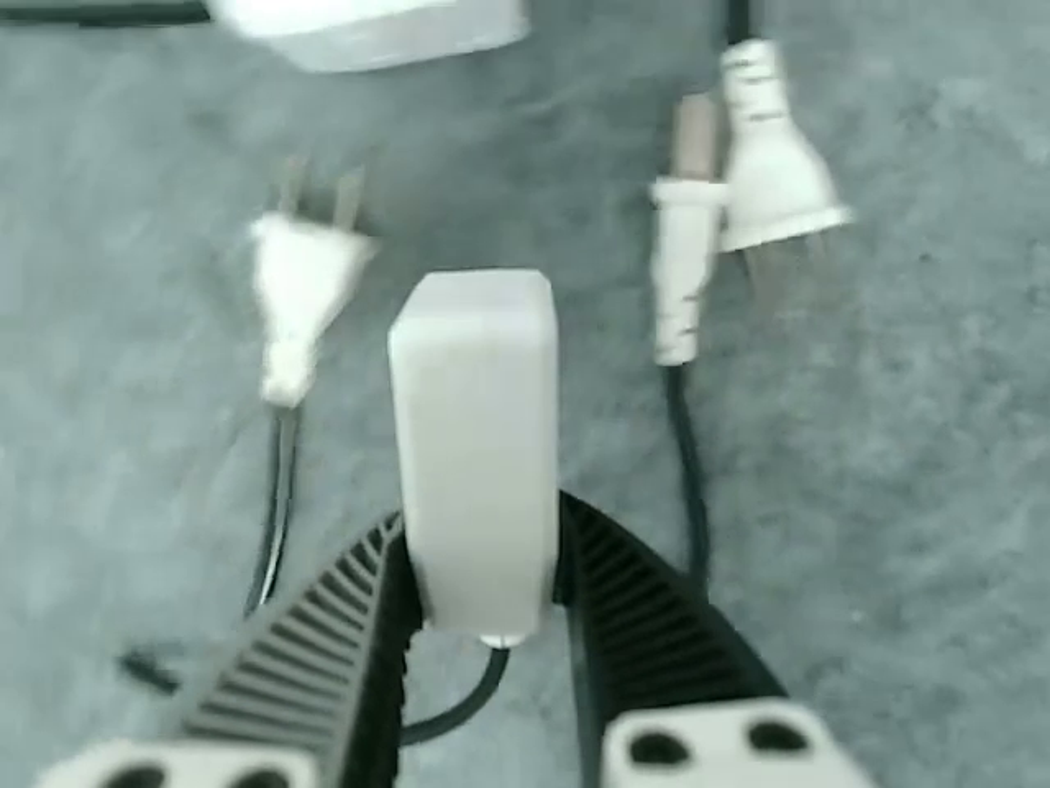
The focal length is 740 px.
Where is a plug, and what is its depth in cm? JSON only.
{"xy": [312, 263], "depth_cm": 15.5}
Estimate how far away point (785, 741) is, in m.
0.07
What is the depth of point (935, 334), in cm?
16.0
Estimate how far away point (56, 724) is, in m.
0.19
